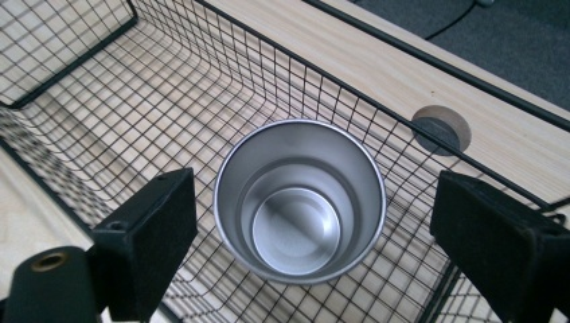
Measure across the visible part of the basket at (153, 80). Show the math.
Actual size ≈ 23.6 cm
Edges: (18, 160), (473, 160)
Apparent size = 473 - 18 = 455 px
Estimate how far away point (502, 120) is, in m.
0.247
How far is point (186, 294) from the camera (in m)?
0.193
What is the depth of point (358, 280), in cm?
19.7
